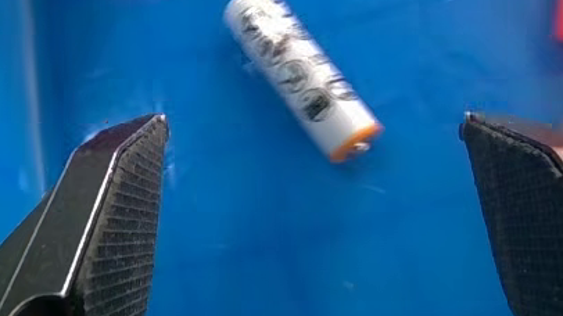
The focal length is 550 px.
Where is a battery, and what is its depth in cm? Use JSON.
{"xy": [273, 38], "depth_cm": 13.3}
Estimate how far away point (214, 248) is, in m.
0.124
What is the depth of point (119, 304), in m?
0.072
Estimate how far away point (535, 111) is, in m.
0.134
